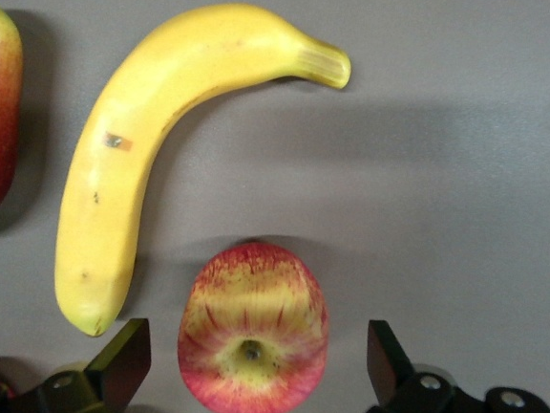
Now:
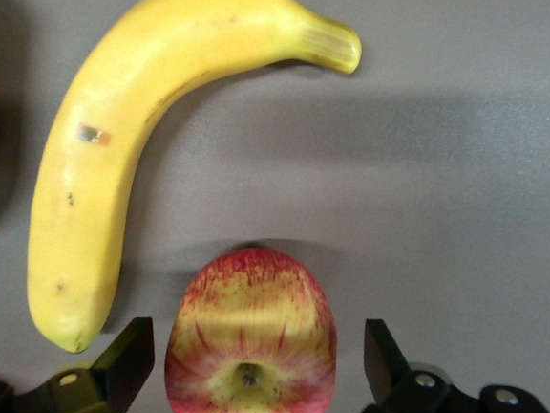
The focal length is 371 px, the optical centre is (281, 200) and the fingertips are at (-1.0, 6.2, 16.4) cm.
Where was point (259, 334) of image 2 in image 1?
[261, 315]
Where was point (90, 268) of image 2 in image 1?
[111, 259]
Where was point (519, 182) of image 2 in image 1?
[493, 185]
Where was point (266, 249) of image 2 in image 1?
[267, 244]
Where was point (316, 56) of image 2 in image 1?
[311, 74]
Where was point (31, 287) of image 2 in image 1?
[59, 275]
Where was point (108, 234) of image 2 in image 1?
[127, 229]
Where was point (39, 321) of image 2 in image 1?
[65, 307]
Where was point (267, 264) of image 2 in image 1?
[267, 256]
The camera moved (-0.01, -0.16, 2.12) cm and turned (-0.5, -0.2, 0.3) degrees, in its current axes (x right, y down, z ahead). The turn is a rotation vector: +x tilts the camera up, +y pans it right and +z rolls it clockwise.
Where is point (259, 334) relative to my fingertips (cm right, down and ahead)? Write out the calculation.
Match in image 1: (261, 315)
Lens distortion: small
With the camera's turn undone = (261, 315) rotated by (0.5, 0.2, -0.3) degrees = (263, 312)
Parallax in y = 312 - 334 = -22 px
Pixels from centre = 312 - 200 = 112 px
Depth = (focal length * move down - pixels from centre * move ahead) / parallax = (371 * (-0.16) - 112 * 2.12) / (-22) = (-59.36 - 237.44) / (-22) = -296.8 / (-22) = 13.5 cm
Right of the camera = (x - centre x) * depth / focal length = (259 - 281) * 13.5 / 371 = -0.8 cm
Down from the camera = (y - centre y) * depth / focal length = (334 - 200) * 13.5 / 371 = 4.9 cm
From the fingertips = (right, down, depth) - fingertips = (-0.8, 4.9, 13.5) - (-1.0, 6.2, 16.4) = (0.2, -1.3, -2.9) cm
Would the fingertips close on that exact spot? maybe
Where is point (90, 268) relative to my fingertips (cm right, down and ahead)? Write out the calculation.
Match in image 1: (111, 259)
Lens distortion: small
With the camera's turn undone = (111, 259) rotated by (0.5, 0.2, -0.3) degrees = (113, 256)
Parallax in x = 113 - 90 = 23 px
Pixels from centre = 113 - 281 = -168 px
Depth = (focal length * move right - pixels from centre * move ahead) / parallax = (371 * (-0.01) - (-168) * 2.12) / 23 = (-3.71 - (-356.16)) / 23 = 352.45 / 23 = 15.3 cm
Right of the camera = (x - centre x) * depth / focal length = (90 - 281) * 15.3 / 371 = -7.9 cm
Down from the camera = (y - centre y) * depth / focal length = (268 - 200) * 15.3 / 371 = 2.8 cm
From the fingertips = (right, down, depth) - fingertips = (-7.9, 2.8, 15.3) - (-1.0, 6.2, 16.4) = (-6.9, -3.4, -1.1) cm
Would the fingertips close on that exact spot? no
